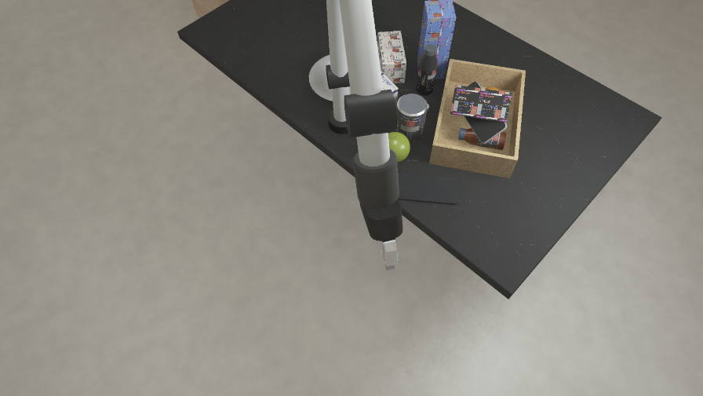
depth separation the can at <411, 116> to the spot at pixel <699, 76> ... 3.3 feet
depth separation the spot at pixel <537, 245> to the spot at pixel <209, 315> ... 1.8 feet
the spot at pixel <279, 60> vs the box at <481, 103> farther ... The spot at pixel <279, 60>
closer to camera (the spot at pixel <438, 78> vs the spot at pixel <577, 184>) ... The spot at pixel <577, 184>
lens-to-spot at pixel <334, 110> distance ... 4.2 feet
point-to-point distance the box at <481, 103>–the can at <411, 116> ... 0.6 feet
